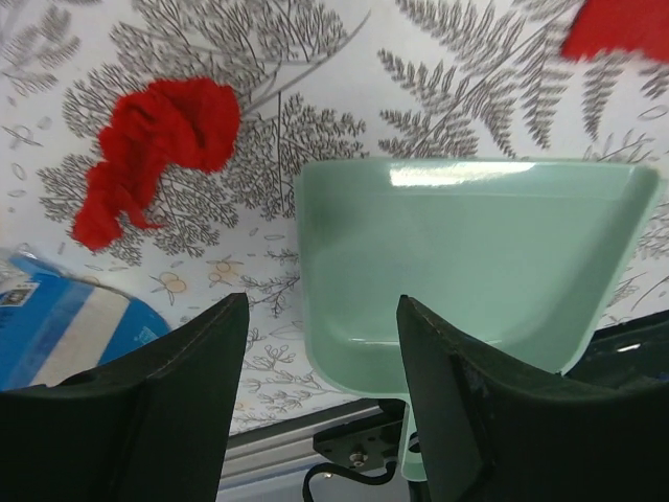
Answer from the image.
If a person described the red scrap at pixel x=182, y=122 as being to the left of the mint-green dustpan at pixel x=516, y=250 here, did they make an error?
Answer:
no
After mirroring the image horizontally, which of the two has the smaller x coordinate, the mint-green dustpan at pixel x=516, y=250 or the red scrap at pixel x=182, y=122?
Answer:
the mint-green dustpan
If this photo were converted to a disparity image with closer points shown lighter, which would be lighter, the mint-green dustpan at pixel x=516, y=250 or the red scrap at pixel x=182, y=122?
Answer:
the red scrap
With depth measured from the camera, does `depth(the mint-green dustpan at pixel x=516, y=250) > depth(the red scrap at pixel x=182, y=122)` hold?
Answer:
yes
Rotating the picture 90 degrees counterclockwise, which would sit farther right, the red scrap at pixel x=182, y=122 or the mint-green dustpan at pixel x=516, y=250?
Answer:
the mint-green dustpan
